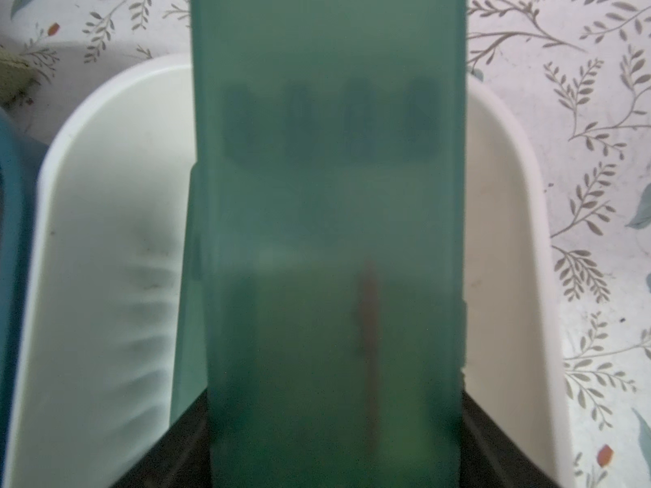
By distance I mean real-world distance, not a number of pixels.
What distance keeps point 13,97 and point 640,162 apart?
371 mm

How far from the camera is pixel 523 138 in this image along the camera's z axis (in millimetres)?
86

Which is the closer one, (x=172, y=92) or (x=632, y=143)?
(x=172, y=92)

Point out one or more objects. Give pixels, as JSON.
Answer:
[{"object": "dark green pencil case", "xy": [328, 210]}]

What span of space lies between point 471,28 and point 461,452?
0.204m

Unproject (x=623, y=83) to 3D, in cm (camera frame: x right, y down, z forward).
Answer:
(17.6, -8.8, 15.3)

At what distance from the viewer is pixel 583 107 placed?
0.153 meters

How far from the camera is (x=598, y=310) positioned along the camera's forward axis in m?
0.141

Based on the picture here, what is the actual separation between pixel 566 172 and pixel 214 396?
19.8 cm

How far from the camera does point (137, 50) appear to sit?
17.2cm

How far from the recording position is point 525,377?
0.280 ft

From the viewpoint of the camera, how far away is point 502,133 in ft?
0.289

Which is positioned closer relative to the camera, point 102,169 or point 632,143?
point 102,169

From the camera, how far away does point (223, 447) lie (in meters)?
0.075

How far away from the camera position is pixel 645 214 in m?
0.144

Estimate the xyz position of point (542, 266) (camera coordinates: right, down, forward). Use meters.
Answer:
(0.067, 0.006, 0.082)

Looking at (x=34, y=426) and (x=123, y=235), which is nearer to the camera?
(x=34, y=426)

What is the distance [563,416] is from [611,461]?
108 millimetres
